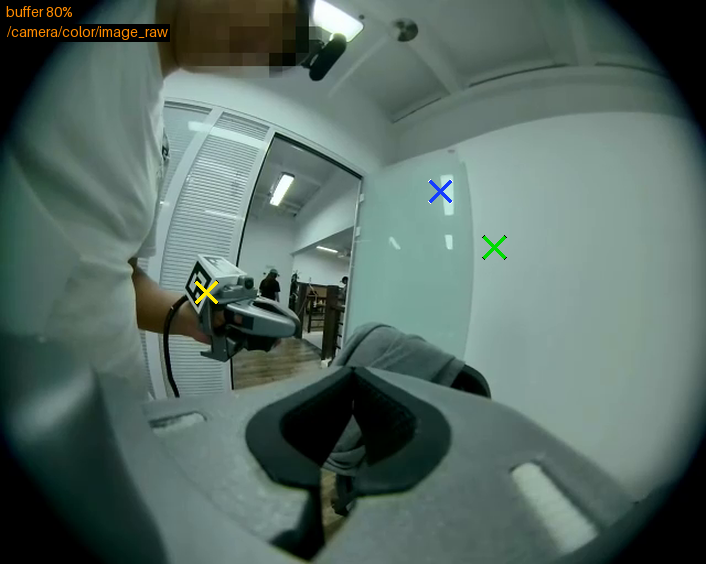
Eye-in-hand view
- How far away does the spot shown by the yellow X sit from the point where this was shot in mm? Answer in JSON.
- {"result_mm": 197}
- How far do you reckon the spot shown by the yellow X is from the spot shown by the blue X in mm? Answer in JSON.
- {"result_mm": 1471}
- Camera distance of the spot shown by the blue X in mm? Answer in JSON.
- {"result_mm": 1122}
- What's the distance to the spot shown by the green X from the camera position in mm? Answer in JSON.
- {"result_mm": 883}
